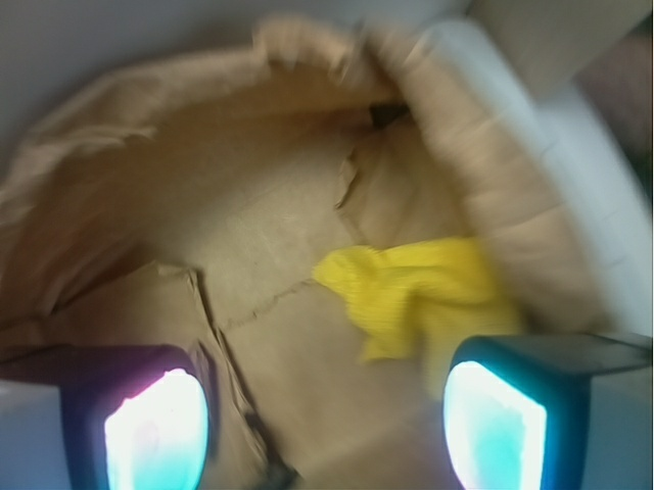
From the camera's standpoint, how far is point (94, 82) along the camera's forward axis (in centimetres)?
12.2

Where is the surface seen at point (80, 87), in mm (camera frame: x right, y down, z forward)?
(-88, -62, 121)

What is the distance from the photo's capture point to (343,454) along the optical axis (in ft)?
0.636

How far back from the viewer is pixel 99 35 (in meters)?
0.108

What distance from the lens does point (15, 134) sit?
0.121 m

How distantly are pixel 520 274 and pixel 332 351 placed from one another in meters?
0.124

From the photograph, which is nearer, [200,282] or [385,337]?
[385,337]

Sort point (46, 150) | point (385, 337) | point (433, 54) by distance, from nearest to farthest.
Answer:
1. point (433, 54)
2. point (46, 150)
3. point (385, 337)

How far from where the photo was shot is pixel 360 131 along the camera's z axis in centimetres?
20.0

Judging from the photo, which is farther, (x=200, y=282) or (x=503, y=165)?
(x=200, y=282)

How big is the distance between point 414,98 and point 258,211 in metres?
0.130

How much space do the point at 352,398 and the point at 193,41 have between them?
0.648ft

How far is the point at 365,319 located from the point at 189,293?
0.108m

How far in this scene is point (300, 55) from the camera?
0.088 meters

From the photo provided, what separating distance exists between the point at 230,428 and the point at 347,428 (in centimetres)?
6.8

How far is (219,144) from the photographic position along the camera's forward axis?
18.3 centimetres

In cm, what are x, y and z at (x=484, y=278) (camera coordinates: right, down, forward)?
(7.7, 1.2, 14.6)

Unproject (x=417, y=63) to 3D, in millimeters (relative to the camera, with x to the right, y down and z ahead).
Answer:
(27, -47, 83)

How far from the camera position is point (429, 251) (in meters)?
0.167

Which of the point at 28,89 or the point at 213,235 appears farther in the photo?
the point at 213,235

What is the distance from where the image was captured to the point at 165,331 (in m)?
0.202

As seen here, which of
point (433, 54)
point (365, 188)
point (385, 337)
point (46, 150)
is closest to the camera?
point (433, 54)

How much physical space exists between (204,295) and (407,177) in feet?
0.462
